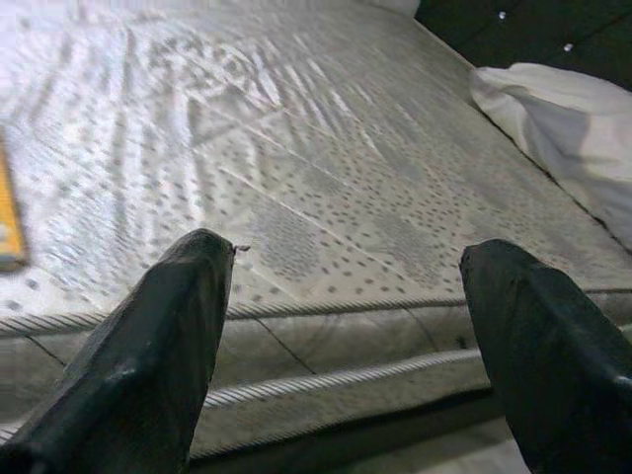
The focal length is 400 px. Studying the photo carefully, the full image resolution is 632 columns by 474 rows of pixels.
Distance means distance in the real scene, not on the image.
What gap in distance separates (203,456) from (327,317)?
203 millimetres

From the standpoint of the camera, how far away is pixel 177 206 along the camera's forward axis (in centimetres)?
36.5

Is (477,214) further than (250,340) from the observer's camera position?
Yes

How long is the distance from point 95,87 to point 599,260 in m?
0.73

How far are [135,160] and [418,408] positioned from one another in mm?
471

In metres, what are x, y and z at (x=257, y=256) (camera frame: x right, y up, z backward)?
(-0.052, -0.021, -0.354)

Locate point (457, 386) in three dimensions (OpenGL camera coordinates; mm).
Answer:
(185, -203, -524)

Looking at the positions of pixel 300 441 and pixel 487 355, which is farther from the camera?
pixel 300 441

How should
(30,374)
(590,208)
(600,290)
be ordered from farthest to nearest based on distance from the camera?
(590,208) → (600,290) → (30,374)

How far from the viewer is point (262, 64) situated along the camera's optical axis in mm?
678

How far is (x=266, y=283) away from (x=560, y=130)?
727 millimetres

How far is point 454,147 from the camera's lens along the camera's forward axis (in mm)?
722

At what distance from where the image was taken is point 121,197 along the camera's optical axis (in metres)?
0.35

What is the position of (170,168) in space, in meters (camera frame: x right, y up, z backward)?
(-0.146, 0.064, -0.401)

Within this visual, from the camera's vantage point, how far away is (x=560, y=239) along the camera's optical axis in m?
0.61

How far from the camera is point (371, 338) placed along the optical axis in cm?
35.9

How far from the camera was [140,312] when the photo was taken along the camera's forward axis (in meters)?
0.06

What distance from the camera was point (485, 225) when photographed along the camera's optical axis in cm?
54.7

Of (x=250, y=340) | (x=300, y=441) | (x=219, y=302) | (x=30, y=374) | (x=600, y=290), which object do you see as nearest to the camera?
(x=219, y=302)

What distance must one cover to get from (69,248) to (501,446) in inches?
33.94

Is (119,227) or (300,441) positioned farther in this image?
(300,441)

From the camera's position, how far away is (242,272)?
13.23 inches

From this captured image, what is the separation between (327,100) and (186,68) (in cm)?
22.6
